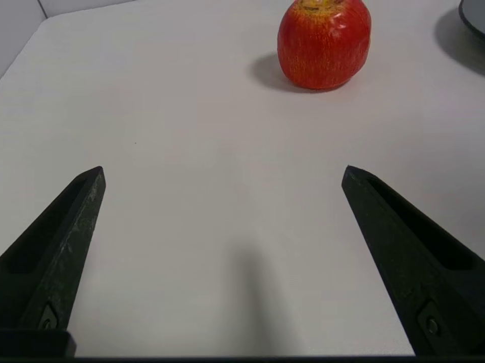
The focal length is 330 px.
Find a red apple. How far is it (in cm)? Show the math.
Location: (324, 33)
Edge pixels: (278, 44), (369, 44)
Apparent size = 369 - 278 = 91 px
True size ≈ 7.4 cm
Distance = focal length × true size / apparent size = 330 × 7.4 / 91 = 26.8 cm
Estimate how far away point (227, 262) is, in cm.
20.0
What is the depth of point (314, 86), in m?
0.291
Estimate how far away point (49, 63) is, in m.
0.427
